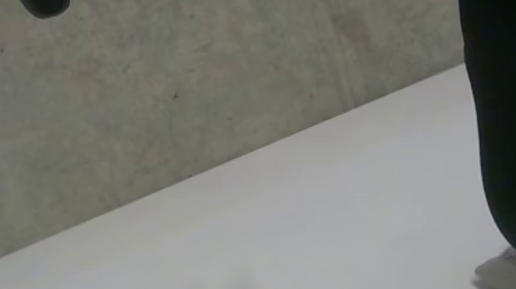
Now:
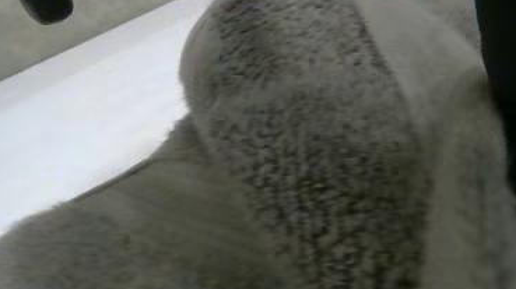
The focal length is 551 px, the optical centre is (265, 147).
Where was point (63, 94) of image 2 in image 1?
[447, 120]
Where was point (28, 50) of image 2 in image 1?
[392, 78]
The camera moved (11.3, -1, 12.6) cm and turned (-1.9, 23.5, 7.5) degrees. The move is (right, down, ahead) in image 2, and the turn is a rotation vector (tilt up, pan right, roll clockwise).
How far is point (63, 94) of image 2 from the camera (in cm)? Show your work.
In image 1: (447, 120)
Lens distortion: small
Corrected for the turn = (447, 120) rotated by (1.9, -23.5, -7.5) degrees = (209, 95)
Disparity in x = 209 - 63 = 146 px
Pixels from centre = 209 - 265 = -56 px
Depth = (focal length * move right - pixels from centre * move ahead) / disparity = (551 * 11.3 - (-56) * 12.6) / 146 = (6226.3 - (-705.6)) / 146 = 6931.9 / 146 = 47.5 cm
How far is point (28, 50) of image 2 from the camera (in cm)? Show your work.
In image 1: (392, 78)
Lens distortion: small
Corrected for the turn = (392, 78) rotated by (1.9, -23.5, -7.5) degrees = (152, 59)
Disparity in x = 152 - 28 = 124 px
Pixels from centre = 152 - 265 = -113 px
Depth = (focal length * move right - pixels from centre * move ahead) / disparity = (551 * 11.3 - (-113) * 12.6) / 124 = (6226.3 - (-1423.8)) / 124 = 7650.1 / 124 = 61.7 cm
